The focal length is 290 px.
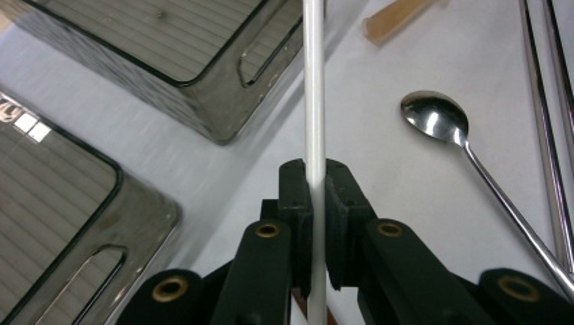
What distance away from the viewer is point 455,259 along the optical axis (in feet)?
0.577

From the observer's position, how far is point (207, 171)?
0.682ft

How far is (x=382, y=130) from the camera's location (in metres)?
0.209

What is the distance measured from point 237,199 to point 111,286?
0.281 feet

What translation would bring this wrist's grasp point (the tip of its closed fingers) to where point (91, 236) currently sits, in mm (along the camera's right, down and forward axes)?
(-95, 25, 13)

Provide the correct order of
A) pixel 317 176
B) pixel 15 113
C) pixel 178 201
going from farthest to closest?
pixel 15 113 > pixel 178 201 > pixel 317 176

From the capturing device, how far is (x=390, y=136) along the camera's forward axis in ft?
0.680

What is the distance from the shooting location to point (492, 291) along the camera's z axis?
54 millimetres

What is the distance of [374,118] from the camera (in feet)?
0.699

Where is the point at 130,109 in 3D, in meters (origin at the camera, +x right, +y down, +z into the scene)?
(-0.123, -0.042, 0.231)

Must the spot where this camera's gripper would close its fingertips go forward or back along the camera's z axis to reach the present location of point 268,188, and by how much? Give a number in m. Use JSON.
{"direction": "forward", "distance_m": 0.088}

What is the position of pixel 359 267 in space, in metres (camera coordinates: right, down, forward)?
(0.019, 0.027, 0.076)

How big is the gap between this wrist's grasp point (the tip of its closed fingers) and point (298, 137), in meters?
0.103

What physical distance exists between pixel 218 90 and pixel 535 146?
0.211 metres

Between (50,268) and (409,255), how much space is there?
5.28 inches

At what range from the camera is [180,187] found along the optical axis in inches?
8.06

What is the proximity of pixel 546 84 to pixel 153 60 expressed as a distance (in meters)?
0.304

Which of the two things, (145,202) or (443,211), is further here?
(443,211)

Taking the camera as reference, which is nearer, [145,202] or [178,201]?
[145,202]

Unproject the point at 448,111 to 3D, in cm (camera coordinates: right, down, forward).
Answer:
(11.3, -3.5, 20.2)

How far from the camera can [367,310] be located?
7.0 cm

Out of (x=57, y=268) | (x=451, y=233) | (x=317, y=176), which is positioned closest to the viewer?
(x=317, y=176)

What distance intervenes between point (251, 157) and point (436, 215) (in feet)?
0.421

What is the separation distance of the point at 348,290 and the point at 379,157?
8.9cm

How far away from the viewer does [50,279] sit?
4.60 inches

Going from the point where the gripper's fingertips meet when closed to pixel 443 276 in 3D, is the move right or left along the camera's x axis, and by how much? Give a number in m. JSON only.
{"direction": "right", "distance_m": 0.019}
